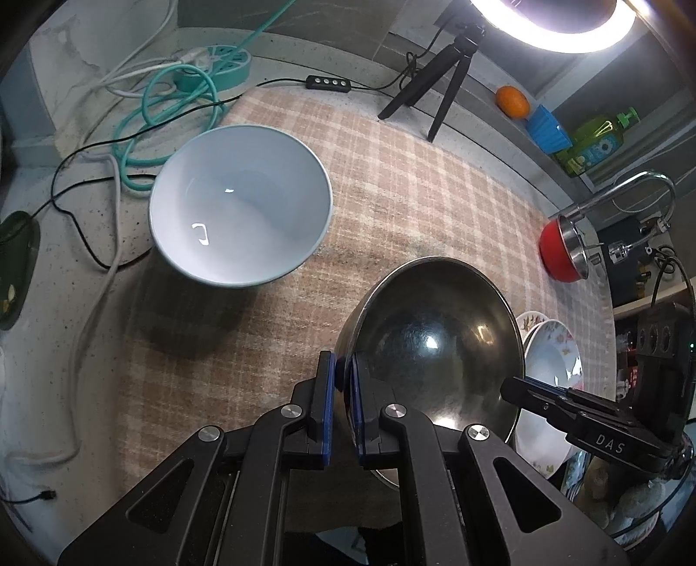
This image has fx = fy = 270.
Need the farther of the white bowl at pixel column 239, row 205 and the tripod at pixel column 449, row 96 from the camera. The tripod is deeper.
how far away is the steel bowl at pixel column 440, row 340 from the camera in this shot 17.6 centimetres.
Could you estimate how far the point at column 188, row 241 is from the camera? 13.8 centimetres from the camera.
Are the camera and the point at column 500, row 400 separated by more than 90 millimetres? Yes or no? yes
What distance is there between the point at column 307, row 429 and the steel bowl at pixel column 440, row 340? It's about 12.8 centimetres.
